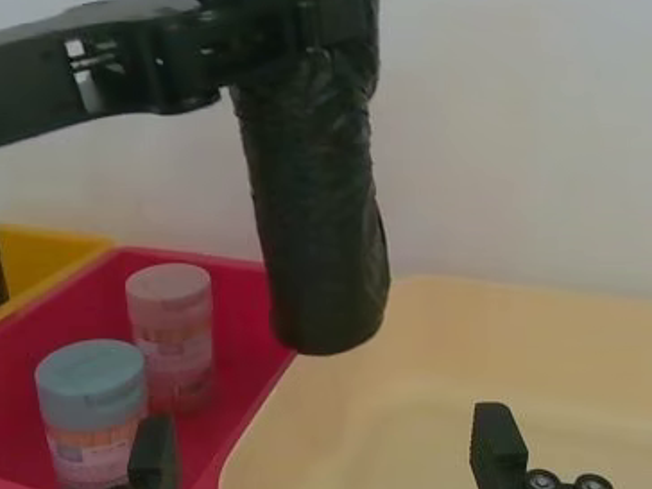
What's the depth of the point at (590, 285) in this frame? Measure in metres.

0.460m.

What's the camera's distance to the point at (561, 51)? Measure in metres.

0.414m.

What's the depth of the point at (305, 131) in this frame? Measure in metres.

0.217m.

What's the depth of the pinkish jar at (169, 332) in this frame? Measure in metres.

0.392m.

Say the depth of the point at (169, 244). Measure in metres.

0.546m.

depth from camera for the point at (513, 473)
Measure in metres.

0.154m.

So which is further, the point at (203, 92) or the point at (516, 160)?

The point at (516, 160).

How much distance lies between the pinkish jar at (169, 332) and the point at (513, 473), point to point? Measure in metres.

0.270m.

